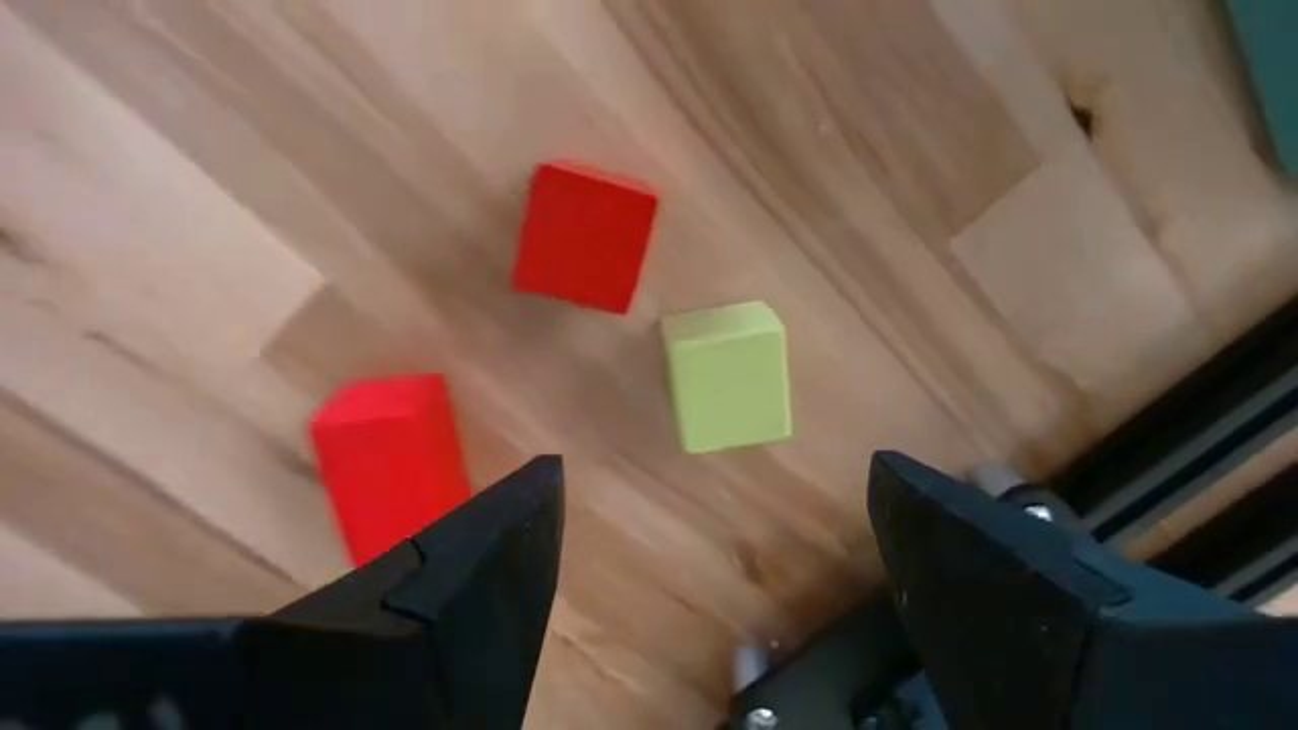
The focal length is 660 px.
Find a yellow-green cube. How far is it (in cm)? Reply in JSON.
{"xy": [725, 376], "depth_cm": 16.2}
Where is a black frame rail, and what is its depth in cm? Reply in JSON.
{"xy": [1197, 424], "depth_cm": 19.3}
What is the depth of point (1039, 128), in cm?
17.6
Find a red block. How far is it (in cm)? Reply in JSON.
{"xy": [386, 465], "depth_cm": 16.6}
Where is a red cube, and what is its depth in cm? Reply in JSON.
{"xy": [585, 240], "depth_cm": 14.9}
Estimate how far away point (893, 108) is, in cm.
17.2
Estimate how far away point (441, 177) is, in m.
0.172
